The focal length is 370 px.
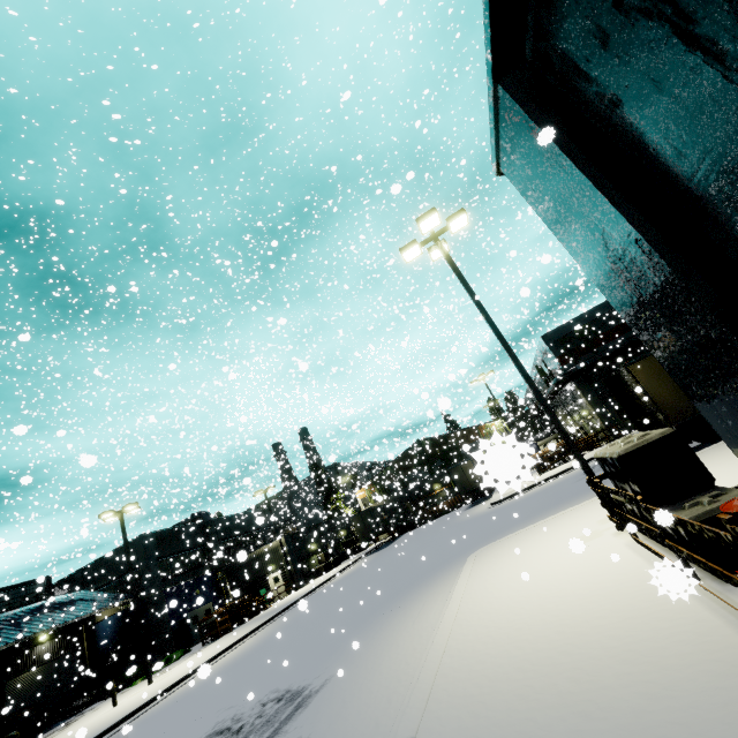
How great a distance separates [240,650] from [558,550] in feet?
58.9

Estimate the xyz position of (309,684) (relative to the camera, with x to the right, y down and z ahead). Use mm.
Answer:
(-1494, 7933, 9281)

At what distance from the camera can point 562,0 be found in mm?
2053

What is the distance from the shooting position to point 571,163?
2414mm

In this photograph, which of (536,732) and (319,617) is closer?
(536,732)

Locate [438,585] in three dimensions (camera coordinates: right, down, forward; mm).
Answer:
(2422, 7507, 12812)

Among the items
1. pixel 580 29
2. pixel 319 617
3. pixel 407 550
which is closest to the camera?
pixel 580 29

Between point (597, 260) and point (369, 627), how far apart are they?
12832mm

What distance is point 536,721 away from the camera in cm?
394

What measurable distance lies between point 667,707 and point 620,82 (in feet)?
16.3

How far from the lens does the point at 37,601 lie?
32.4 metres

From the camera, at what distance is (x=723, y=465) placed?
9.69m

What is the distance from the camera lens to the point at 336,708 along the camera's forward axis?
7227mm

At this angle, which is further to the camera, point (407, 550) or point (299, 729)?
point (407, 550)

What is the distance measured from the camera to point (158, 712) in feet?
46.8

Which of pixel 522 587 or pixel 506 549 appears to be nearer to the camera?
pixel 522 587

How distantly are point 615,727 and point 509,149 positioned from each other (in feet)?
17.3

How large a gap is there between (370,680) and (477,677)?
3.51 m

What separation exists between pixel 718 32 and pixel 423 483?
5497 cm

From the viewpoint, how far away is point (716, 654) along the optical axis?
3.67 meters

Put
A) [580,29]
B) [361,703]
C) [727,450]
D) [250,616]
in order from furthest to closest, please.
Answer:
[250,616], [727,450], [361,703], [580,29]

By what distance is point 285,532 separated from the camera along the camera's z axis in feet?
167

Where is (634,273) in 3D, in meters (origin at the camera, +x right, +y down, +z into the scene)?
(1.75, -0.63, 2.43)
